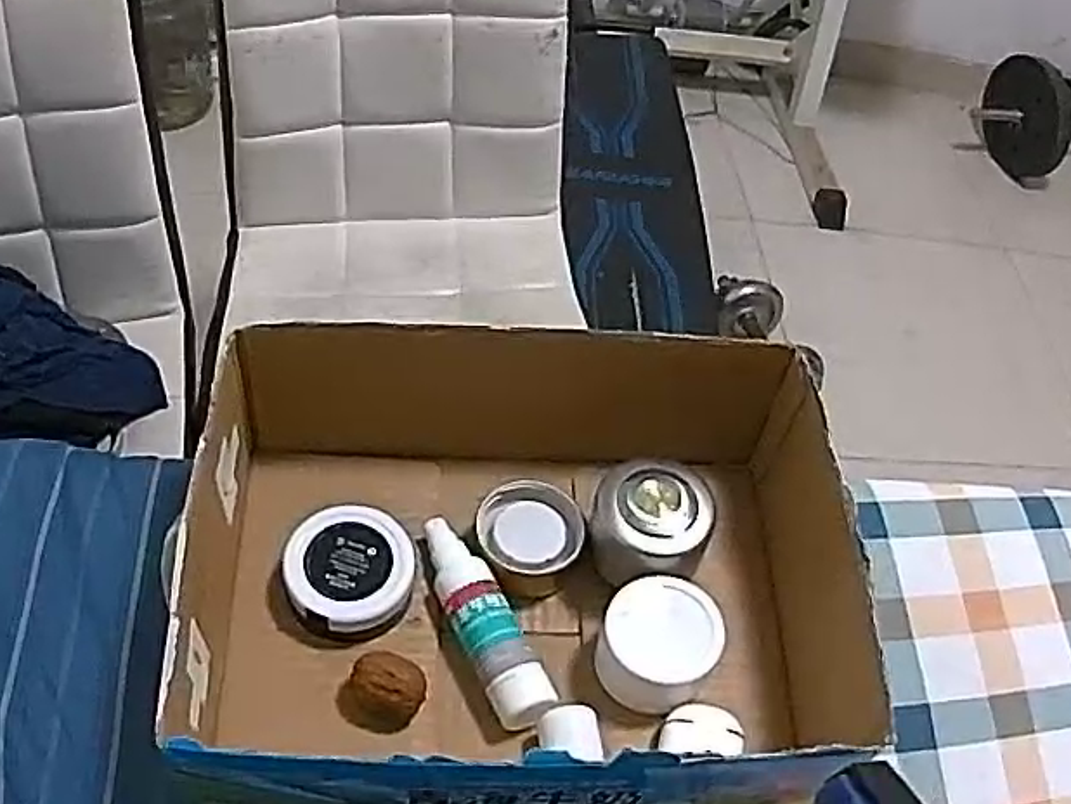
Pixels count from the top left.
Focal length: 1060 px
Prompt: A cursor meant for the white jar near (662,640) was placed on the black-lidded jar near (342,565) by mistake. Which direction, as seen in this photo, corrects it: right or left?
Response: Right.

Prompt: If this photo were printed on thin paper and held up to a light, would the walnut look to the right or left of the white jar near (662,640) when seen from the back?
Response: Right.

